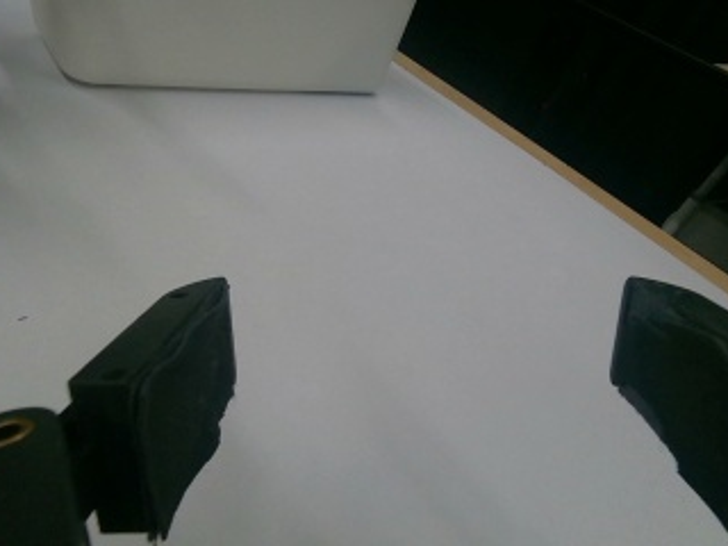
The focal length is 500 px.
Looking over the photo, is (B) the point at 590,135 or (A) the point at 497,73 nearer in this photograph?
(A) the point at 497,73

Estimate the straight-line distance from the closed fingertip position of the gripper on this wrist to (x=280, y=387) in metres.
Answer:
0.10

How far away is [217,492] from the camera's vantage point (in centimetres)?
16.2

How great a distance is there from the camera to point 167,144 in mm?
302

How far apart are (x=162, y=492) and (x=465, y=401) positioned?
17.3 cm

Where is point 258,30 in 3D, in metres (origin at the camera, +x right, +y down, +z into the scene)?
(-0.075, -0.173, 0.355)

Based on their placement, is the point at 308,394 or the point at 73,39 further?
the point at 73,39

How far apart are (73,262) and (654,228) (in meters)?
0.51

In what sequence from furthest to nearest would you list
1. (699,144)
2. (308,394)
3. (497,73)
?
(699,144) > (497,73) > (308,394)

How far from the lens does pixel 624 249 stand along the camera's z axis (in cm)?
39.5

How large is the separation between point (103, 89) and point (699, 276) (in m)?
0.47

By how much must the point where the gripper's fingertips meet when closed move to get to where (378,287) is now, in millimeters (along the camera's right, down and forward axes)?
(-4, -1, 152)

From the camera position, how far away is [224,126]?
0.34m

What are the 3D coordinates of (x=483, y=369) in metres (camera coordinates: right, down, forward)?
(0.059, 0.048, 0.242)

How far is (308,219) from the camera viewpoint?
0.29 m

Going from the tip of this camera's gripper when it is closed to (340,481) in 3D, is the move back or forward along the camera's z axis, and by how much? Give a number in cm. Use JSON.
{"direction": "forward", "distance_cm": 6.5}

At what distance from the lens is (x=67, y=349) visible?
18.3 centimetres

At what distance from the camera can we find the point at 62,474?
2.13 inches

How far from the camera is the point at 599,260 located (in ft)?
1.21

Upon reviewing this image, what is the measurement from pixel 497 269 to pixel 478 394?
0.351 ft

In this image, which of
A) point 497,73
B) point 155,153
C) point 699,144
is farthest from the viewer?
point 699,144

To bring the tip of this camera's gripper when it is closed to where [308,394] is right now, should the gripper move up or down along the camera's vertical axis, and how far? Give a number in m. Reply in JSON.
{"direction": "down", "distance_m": 0.041}

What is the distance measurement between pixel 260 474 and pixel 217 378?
0.10m

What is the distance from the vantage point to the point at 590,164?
201.1 cm

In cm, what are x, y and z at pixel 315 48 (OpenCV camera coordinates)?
(-3.8, -17.7, 39.2)

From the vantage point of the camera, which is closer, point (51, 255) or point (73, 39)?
point (51, 255)

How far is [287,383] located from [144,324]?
0.423 feet
